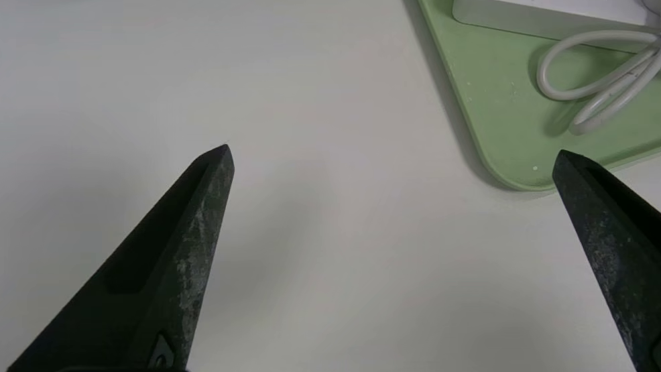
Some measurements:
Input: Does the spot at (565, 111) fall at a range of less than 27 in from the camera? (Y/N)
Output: Y
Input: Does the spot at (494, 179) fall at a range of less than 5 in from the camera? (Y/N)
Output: N
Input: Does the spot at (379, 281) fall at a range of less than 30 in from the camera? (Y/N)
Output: Y
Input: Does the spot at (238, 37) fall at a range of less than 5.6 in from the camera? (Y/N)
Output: N
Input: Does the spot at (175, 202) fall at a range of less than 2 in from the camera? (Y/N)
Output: N
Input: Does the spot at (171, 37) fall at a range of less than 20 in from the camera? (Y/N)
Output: Y
